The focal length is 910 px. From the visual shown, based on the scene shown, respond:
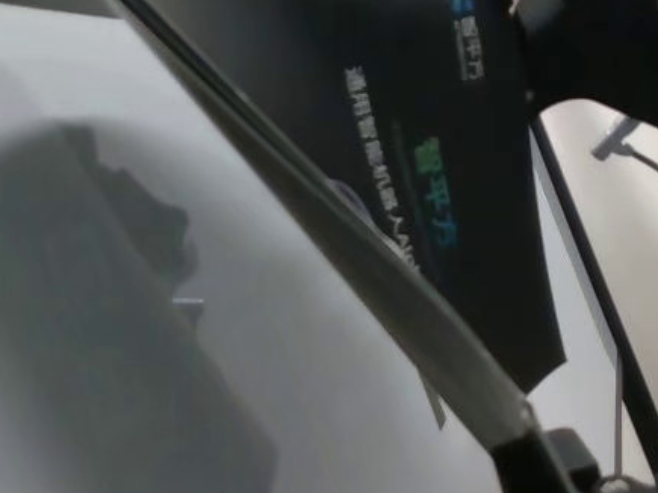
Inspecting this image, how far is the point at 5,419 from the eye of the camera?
0.176 metres

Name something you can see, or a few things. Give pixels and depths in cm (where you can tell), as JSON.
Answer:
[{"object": "sheet", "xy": [469, 185]}, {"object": "desk", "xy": [15, 291], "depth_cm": 19.0}]

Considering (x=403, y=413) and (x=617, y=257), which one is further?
(x=617, y=257)

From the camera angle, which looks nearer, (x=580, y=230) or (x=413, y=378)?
(x=413, y=378)

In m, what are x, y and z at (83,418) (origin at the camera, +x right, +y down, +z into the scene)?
(-0.053, 0.037, 0.197)

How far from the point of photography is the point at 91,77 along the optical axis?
245mm

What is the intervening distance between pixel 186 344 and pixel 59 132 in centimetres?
6.4

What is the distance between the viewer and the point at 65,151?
8.82 inches

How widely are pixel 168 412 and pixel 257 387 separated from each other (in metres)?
0.052

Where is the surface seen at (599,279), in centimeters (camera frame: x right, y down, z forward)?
(40.5, 4.9, 136.2)

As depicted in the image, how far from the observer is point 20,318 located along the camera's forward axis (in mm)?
189

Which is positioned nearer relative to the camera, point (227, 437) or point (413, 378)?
point (227, 437)

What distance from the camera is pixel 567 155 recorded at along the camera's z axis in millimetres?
1506

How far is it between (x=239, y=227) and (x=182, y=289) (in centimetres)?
5.2

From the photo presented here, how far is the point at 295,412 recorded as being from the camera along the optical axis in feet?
0.967

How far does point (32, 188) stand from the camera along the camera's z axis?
0.680 feet

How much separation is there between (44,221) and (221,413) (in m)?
0.076

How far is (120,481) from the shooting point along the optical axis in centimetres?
20.1
